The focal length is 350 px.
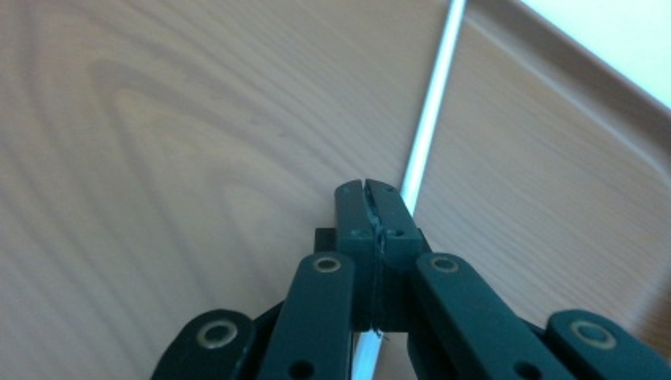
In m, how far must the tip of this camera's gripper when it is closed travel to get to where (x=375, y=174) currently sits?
0.014

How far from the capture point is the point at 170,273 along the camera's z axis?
109mm

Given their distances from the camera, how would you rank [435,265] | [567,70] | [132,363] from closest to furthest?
[435,265]
[132,363]
[567,70]

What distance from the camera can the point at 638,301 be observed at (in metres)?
0.108

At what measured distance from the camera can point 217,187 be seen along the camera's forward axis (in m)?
0.117

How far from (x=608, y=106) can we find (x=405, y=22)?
8.1cm

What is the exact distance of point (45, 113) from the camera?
0.123m

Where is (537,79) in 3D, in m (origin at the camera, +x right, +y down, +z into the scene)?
(0.077, -0.041, 0.129)

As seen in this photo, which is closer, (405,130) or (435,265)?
(435,265)

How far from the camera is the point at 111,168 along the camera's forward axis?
0.386ft

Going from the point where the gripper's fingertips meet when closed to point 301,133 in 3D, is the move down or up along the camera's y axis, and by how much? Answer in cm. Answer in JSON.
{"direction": "up", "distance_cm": 2.6}

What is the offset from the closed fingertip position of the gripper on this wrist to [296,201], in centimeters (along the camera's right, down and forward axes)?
(-2.2, -0.2, 0.3)

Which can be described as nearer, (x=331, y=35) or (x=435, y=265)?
(x=435, y=265)

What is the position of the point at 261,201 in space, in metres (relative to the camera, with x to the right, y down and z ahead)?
(-0.024, 0.004, 0.116)

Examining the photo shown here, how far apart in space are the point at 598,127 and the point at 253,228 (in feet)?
0.422

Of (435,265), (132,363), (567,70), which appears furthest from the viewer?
(567,70)

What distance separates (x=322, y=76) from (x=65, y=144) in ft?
0.308

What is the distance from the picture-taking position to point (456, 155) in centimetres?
12.1

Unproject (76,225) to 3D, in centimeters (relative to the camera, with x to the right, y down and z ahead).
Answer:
(-8.5, 1.2, 11.3)

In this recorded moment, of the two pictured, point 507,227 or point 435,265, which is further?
point 507,227

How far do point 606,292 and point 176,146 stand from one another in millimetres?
151

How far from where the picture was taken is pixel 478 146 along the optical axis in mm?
122

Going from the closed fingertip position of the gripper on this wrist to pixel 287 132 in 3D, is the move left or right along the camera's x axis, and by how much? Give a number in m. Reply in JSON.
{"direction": "left", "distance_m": 0.026}

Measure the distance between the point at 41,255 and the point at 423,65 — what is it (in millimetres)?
147

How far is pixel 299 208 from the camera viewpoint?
11.5cm

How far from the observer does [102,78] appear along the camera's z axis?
0.127m
